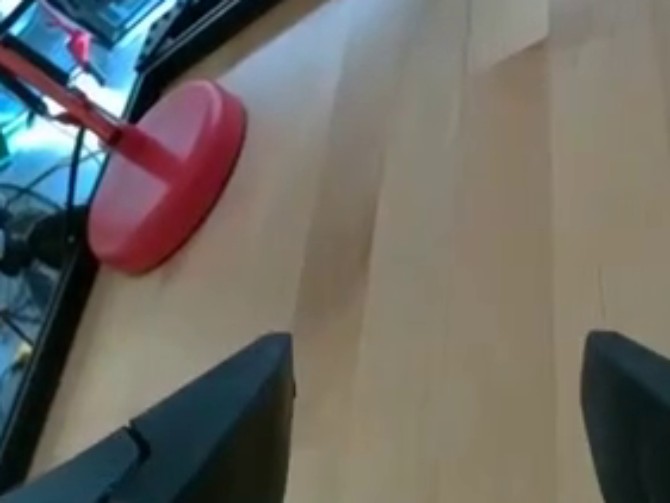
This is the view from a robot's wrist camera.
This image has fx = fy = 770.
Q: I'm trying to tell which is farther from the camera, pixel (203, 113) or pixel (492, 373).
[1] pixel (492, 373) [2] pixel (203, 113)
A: 2
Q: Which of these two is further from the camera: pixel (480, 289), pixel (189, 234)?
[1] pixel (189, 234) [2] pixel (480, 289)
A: 1
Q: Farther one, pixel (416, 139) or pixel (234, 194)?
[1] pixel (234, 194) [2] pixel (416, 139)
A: 1
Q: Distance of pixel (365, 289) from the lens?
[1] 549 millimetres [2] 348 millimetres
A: 2
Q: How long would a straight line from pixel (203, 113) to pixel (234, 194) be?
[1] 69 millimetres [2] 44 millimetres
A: 1
